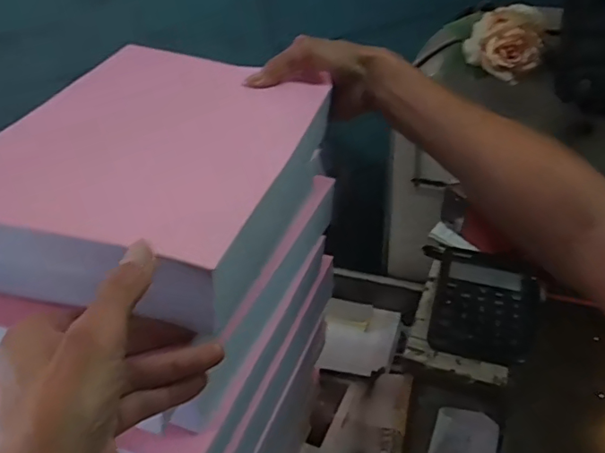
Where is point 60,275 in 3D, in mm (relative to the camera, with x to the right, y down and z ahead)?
(-145, 29, 335)

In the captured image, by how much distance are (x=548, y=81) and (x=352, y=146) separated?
2.805 ft

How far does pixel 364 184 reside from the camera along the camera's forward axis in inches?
60.20

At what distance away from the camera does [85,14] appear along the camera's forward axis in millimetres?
1063

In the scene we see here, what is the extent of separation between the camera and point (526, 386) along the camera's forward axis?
88.3cm

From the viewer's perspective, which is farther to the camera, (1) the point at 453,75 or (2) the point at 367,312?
(2) the point at 367,312

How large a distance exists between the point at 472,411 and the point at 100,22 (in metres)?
0.981

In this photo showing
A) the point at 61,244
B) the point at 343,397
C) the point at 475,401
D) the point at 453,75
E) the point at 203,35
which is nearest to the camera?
the point at 61,244

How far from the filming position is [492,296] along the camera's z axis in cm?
60.4

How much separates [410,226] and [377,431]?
328mm

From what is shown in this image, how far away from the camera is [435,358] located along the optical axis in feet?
1.818

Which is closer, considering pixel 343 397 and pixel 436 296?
pixel 436 296

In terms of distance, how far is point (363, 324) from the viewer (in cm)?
96.2

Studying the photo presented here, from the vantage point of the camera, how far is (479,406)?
21.41 inches

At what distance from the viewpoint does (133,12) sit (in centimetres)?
109.0

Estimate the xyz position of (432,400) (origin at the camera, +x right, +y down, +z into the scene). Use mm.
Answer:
(138, 183, 566)

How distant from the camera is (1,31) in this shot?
1031mm

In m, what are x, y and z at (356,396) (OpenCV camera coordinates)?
(0.087, 0.266, 0.854)

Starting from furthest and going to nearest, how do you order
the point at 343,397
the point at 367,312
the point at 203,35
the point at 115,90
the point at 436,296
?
the point at 203,35 > the point at 367,312 > the point at 343,397 > the point at 436,296 > the point at 115,90

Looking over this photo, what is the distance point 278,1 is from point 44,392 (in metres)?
1.176

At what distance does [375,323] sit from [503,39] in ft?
1.740

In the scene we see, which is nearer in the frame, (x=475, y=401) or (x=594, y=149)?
(x=475, y=401)

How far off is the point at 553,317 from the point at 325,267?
49.1cm
